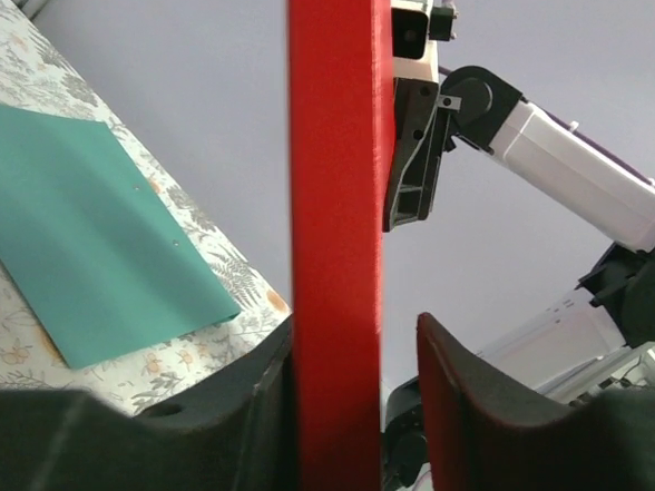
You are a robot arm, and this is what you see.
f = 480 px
The spot at pixel column 90, row 418 sits 0.042 m from the camera.
From the spot at pixel column 452, row 212 to the spot at pixel column 90, row 418 it is 0.771 m.
From the lens, the spot at pixel column 235, row 108 is about 0.780 m away.
Of the spot at pixel column 452, row 212 and the spot at pixel column 354, row 413, the shallower in depth is the spot at pixel column 354, row 413.
The spot at pixel column 256, row 33 lies at a distance from the spot at pixel column 235, row 108 of about 0.117 m.
Between the spot at pixel column 354, row 413 and the spot at pixel column 394, row 223, the distance is 0.251 m.
The z-distance from the camera to the spot at pixel column 394, row 223 is 0.332 m.
The camera depth at the spot at pixel column 256, row 33 is 0.750 m.
